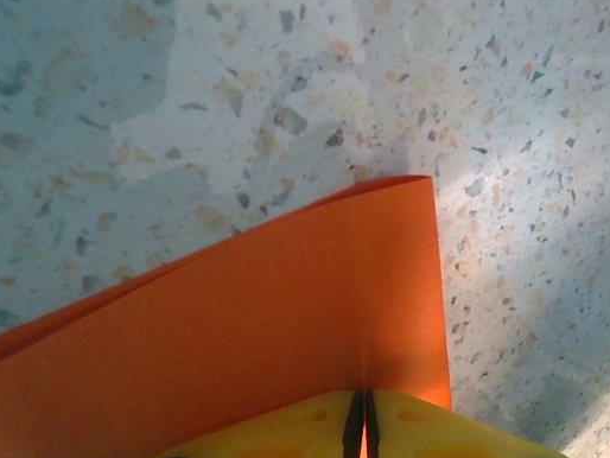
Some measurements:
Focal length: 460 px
**how should u move the fingers to reach the orange sheet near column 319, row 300 (side, height, depth)**
left: 0.7 centimeters, up: 2.9 centimeters and back: 0.4 centimeters

